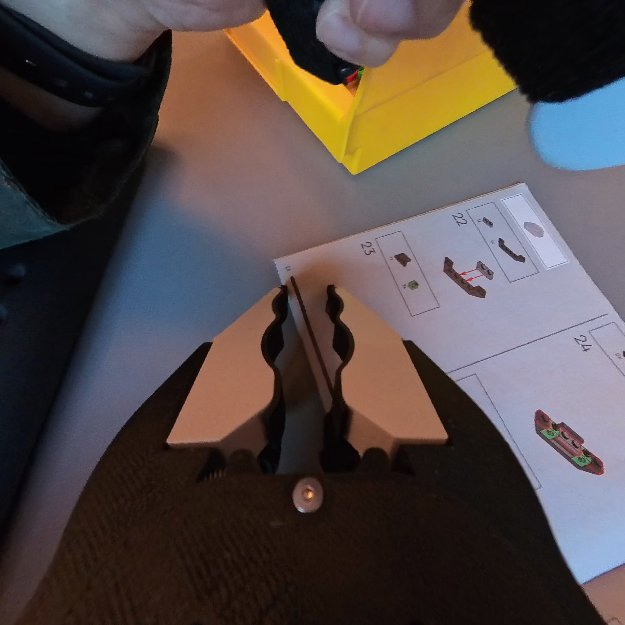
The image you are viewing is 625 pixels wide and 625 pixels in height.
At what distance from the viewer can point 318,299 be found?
0.513ft

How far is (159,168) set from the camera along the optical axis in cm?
18.5

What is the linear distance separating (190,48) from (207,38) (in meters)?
0.02

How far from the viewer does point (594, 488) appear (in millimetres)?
125

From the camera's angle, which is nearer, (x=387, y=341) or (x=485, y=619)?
(x=485, y=619)

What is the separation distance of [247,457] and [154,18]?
120 millimetres

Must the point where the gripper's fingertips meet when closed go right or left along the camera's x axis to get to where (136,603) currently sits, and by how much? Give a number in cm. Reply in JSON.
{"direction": "left", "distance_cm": 2.4}

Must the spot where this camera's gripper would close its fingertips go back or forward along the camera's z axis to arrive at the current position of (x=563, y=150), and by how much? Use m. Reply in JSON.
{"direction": "back", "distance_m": 0.097}

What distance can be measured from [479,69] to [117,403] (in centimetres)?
27.6

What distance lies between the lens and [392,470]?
0.215ft

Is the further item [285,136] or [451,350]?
[285,136]

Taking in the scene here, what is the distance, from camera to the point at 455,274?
16.1 cm

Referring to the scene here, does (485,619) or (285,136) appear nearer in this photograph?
(485,619)

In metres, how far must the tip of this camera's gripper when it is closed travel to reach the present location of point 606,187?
0.22

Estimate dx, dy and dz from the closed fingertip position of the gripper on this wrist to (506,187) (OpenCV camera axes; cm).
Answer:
(13.4, -7.2, 2.6)

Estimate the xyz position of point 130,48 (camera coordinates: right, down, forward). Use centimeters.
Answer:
(-5.6, -8.1, 8.1)

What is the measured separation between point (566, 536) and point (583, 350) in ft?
0.30

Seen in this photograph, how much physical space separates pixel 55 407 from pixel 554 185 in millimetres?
334

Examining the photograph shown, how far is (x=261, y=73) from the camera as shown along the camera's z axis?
18.8 cm

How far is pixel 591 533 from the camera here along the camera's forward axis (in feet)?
0.39

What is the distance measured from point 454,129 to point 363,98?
4.62 inches

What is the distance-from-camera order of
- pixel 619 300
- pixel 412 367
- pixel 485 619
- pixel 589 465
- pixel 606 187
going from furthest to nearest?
1. pixel 606 187
2. pixel 619 300
3. pixel 589 465
4. pixel 412 367
5. pixel 485 619

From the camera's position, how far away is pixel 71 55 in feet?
0.25

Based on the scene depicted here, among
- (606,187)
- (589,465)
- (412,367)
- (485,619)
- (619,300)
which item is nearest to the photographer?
(485,619)

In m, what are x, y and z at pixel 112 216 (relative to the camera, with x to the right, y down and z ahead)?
(-0.119, -0.057, 0.156)

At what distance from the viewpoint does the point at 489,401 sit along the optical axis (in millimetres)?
139

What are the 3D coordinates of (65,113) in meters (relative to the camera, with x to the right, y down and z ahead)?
(-0.085, -0.069, 0.091)
